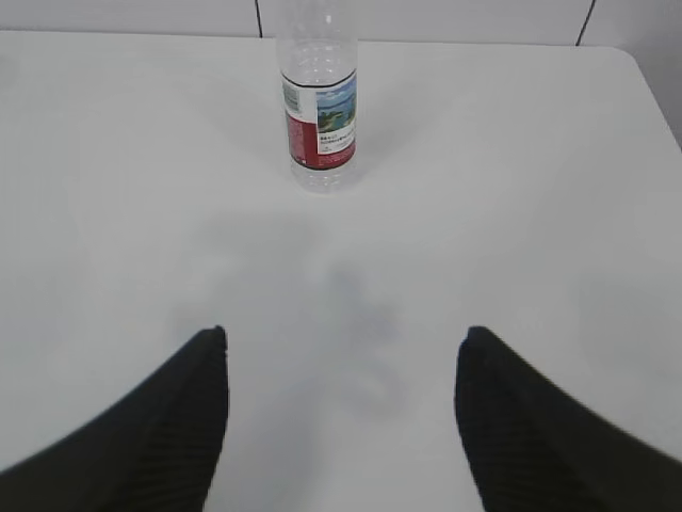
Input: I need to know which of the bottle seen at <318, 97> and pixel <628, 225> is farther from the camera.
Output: pixel <628, 225>
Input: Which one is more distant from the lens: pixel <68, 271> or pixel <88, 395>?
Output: pixel <68, 271>
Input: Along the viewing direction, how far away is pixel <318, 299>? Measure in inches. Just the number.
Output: 16.9
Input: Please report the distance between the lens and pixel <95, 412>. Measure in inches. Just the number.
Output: 14.6
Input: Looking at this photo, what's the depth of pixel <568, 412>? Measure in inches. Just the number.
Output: 3.2
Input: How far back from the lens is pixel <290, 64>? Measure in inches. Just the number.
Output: 15.8
